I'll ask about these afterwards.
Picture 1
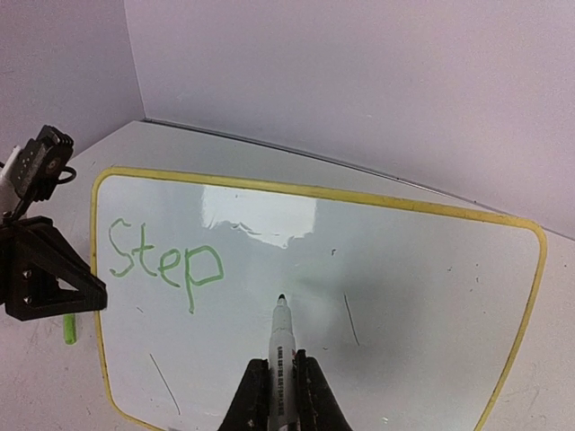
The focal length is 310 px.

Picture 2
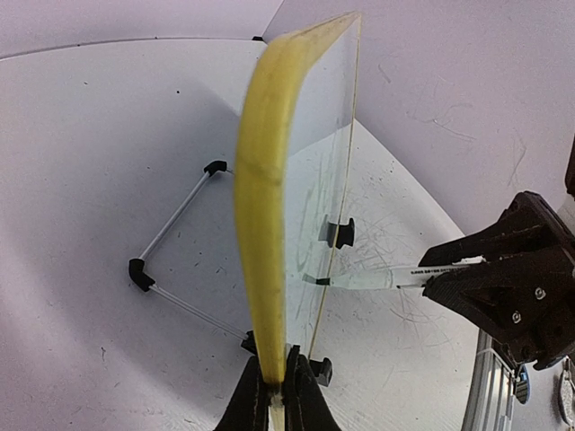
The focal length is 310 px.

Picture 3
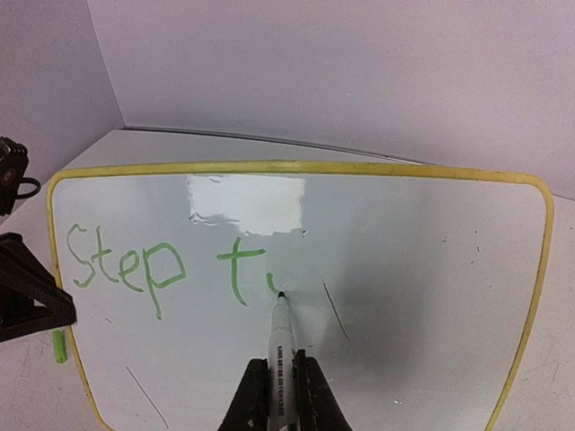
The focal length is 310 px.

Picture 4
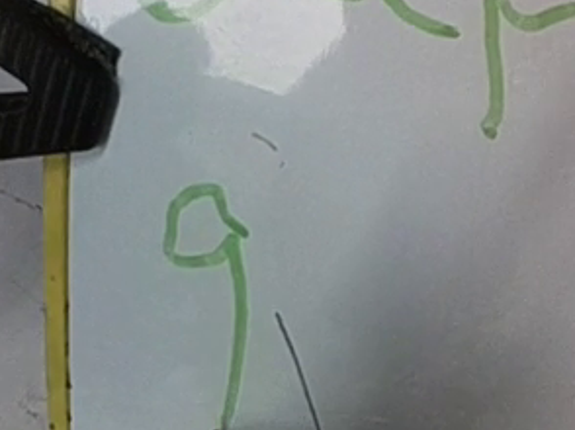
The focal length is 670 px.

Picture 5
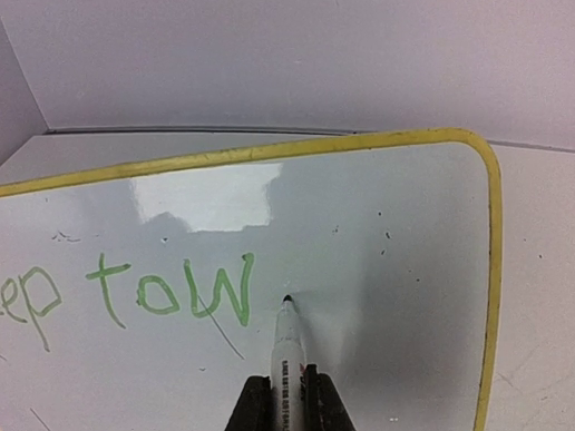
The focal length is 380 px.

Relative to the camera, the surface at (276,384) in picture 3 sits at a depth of 0.078 m.
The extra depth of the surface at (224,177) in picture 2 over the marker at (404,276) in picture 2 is 0.183 m.
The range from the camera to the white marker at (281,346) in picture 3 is 0.092 m.
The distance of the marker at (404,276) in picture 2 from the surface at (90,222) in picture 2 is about 0.221 m.
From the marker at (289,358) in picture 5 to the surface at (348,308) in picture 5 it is 0.054 m.
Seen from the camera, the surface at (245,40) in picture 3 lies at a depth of 0.490 m.
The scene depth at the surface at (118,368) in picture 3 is 0.173 m.
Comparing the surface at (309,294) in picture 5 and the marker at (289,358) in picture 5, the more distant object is the surface at (309,294) in picture 5.
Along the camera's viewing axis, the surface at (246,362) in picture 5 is 0.156 m out.
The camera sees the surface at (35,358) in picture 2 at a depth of 0.132 m.
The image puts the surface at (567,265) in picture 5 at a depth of 0.293 m.
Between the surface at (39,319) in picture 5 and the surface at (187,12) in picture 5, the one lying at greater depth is the surface at (187,12) in picture 5.
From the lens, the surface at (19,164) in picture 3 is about 0.160 m away.
